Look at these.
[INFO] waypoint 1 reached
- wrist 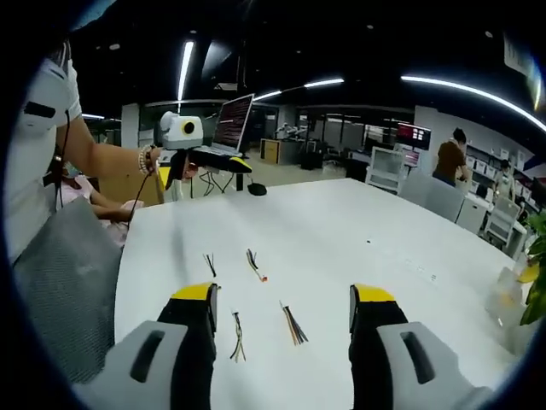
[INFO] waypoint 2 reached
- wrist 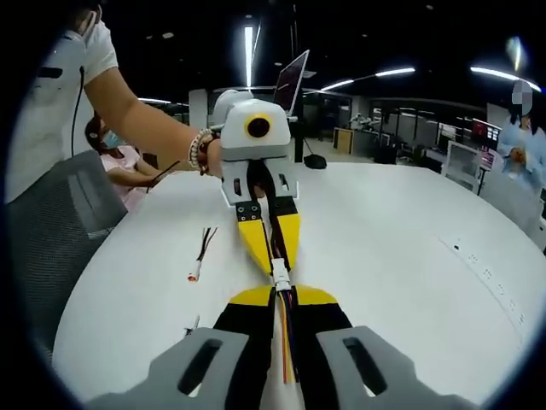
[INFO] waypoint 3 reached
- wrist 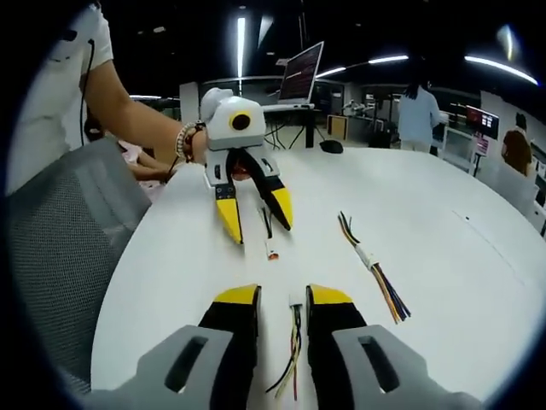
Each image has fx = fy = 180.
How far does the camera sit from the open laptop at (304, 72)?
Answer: 0.504 m
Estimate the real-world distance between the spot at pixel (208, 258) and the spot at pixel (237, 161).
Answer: 0.139 m
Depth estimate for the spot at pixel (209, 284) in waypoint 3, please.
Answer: 0.151 m
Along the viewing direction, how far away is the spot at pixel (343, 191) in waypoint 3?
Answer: 0.312 m
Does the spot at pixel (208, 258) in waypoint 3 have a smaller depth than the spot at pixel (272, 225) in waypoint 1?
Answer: yep
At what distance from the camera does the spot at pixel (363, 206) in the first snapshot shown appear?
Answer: 0.686 m
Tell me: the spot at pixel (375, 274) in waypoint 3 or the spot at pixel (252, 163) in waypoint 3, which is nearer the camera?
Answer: the spot at pixel (375, 274) in waypoint 3
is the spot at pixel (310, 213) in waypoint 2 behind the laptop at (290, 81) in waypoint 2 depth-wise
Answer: nope
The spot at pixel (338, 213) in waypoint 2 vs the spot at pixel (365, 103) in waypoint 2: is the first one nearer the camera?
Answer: yep
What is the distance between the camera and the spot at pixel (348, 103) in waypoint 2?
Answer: 4.986 m
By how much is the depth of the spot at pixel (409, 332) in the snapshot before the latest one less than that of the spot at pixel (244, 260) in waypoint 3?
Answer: 0.080 m
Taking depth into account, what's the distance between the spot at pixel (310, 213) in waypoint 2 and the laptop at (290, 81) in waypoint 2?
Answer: 0.518 m
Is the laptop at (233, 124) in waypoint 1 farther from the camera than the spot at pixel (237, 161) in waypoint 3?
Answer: yep
